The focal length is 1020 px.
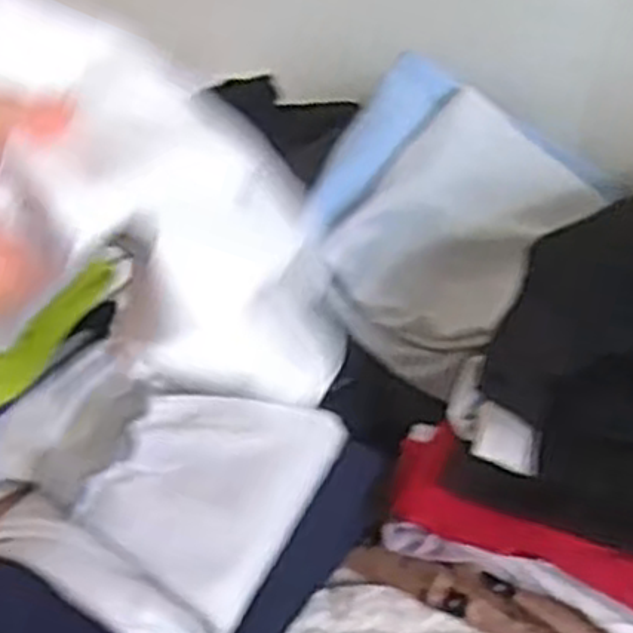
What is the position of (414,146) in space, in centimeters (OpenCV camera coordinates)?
(7.3, -12.9, 83.0)

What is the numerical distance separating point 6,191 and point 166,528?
14.16 inches

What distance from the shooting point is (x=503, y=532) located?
2.227ft

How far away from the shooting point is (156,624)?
2.070 ft

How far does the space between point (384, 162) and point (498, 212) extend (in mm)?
97

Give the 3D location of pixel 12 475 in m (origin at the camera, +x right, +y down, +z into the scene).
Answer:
(-0.233, 0.121, 0.756)

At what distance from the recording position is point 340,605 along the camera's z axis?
0.74 metres

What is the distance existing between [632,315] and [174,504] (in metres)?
0.31

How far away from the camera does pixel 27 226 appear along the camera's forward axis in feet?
1.16

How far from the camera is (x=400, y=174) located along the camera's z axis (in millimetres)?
817

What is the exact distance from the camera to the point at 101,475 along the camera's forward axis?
0.68 meters

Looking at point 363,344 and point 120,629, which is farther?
point 363,344

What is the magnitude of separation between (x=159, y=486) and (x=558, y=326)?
274 mm

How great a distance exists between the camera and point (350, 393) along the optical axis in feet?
2.81

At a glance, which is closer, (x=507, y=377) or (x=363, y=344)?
(x=507, y=377)

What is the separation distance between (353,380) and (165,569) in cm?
27.0

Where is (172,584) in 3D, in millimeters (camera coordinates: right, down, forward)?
(-93, 173, 641)

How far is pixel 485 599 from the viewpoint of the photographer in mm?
715

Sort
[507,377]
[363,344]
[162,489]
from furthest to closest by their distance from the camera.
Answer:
[363,344]
[162,489]
[507,377]

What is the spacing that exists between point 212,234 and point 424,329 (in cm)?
41.1

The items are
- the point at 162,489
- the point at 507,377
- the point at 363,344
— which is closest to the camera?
the point at 507,377

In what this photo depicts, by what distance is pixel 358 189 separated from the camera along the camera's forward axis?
0.82 metres

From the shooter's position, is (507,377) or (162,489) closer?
(507,377)
